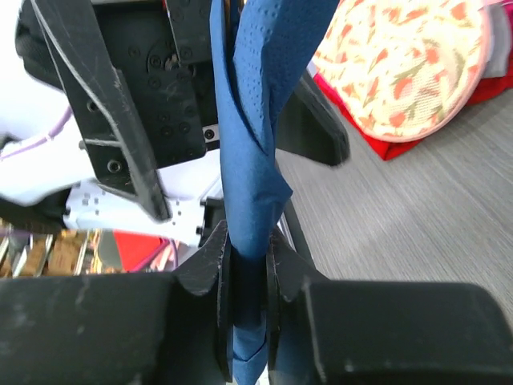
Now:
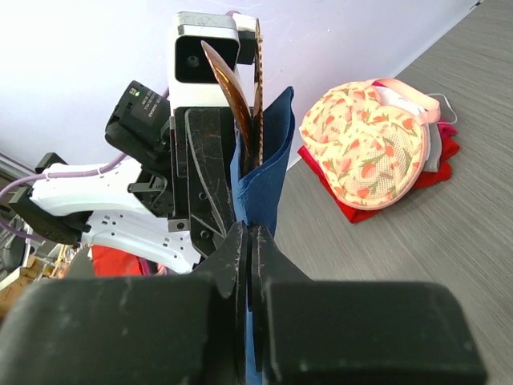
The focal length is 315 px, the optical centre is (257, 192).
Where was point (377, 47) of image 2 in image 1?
out of view
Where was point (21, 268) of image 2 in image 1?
[28, 250]
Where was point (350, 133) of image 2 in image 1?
[375, 42]
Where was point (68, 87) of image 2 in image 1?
hidden
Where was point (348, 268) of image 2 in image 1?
[383, 217]
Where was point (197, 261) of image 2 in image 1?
[201, 225]
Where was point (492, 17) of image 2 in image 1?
out of view
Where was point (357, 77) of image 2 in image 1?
out of view
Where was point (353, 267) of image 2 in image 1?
[390, 215]
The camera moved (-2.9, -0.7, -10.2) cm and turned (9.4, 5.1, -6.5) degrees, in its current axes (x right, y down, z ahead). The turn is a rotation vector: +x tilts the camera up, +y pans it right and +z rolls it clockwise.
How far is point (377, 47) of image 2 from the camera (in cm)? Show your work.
In image 1: out of view, so can't triangulate
Estimated depth ≈ 69.9 cm
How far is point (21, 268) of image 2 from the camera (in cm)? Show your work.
In image 1: (28, 250)
Lens distortion: small
With the camera's turn undone = (28, 250) rotated by (-9.4, -5.1, 6.5) degrees = (-38, 280)
Parallax in x = -38 - 21 = -59 px
Pixels from centre = -38 - 257 = -295 px
Depth = (focal length × move right - pixels from centre × move ahead) / parallax = (315 × (-2.9) - (-295) × (-10.2)) / (-59) = (-913.5 - 3009) / (-59) = -3922.5 / (-59) = 66.5 cm
